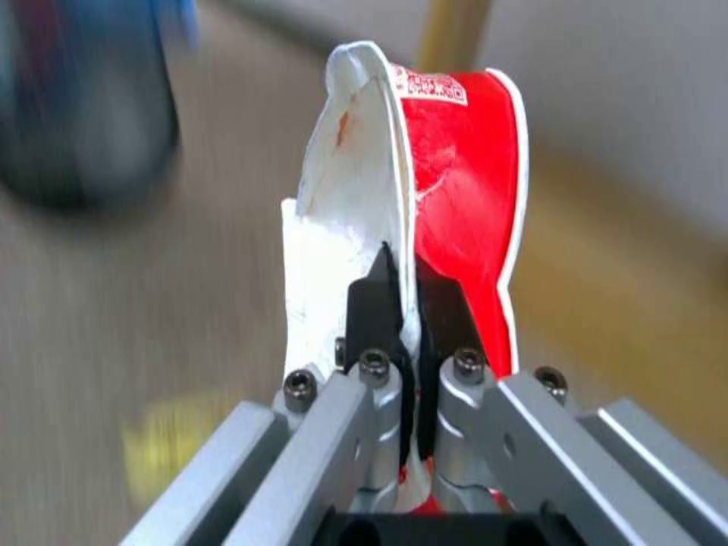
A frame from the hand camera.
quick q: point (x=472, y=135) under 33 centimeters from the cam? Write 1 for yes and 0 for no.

1

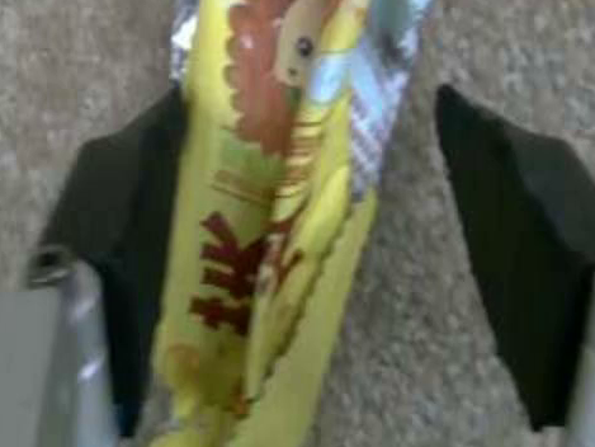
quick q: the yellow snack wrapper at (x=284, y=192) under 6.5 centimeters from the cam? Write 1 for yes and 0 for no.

0

